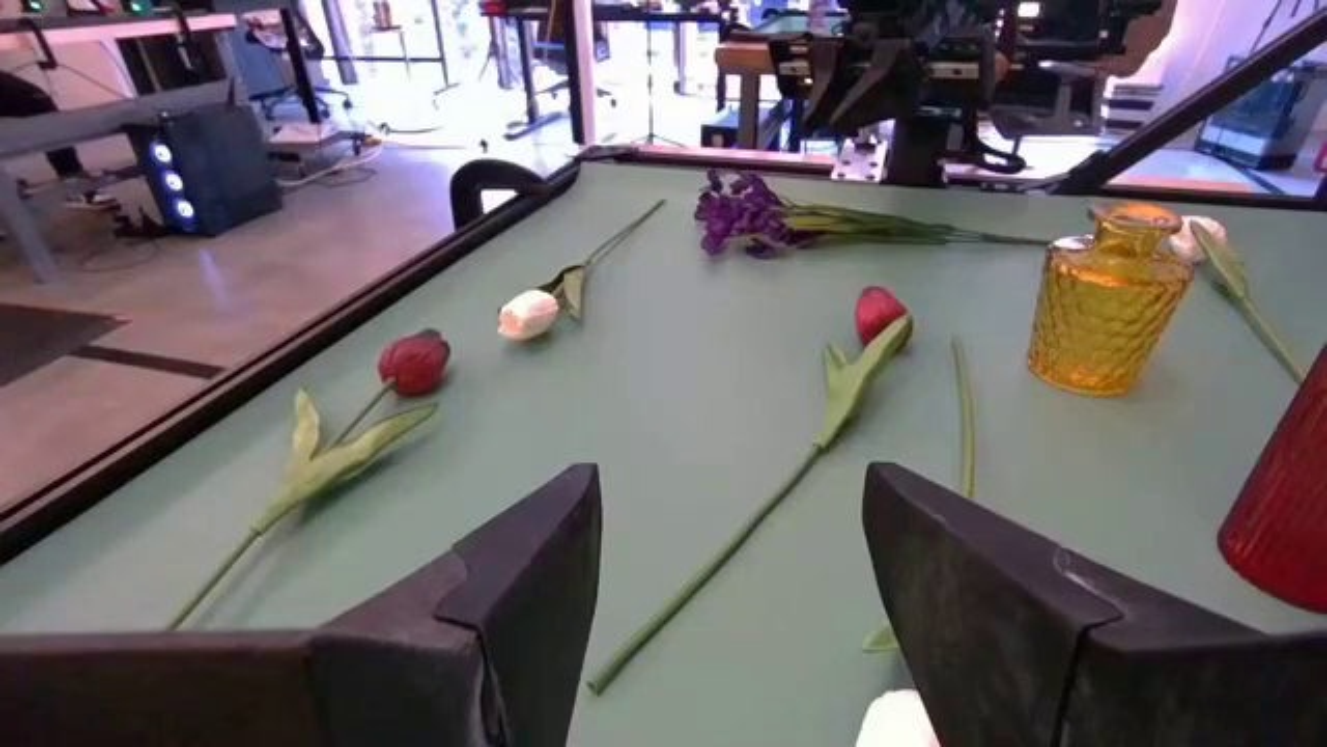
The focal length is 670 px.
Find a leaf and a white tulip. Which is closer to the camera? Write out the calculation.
Leaf: at (334, 467), depth ≈ 32.1 cm
White tulip: at (527, 318), depth ≈ 43.0 cm
Compare the depths: 32.1 < 43.0
Answer: leaf
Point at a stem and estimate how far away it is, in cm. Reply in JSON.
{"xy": [629, 650], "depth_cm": 24.9}
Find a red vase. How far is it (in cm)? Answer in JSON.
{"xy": [1274, 530], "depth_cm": 26.7}
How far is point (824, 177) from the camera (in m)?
0.727
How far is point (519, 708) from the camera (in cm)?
6.8
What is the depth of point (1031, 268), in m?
0.542
